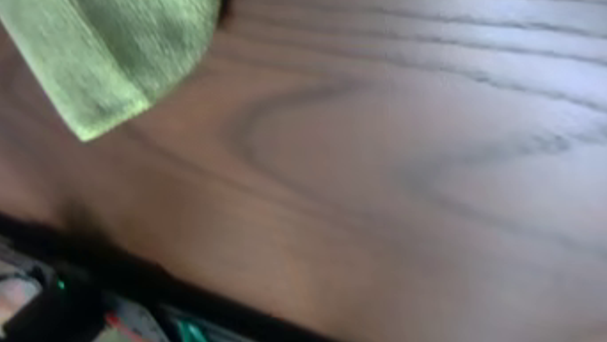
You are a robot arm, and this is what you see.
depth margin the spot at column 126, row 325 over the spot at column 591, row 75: 0.351 meters
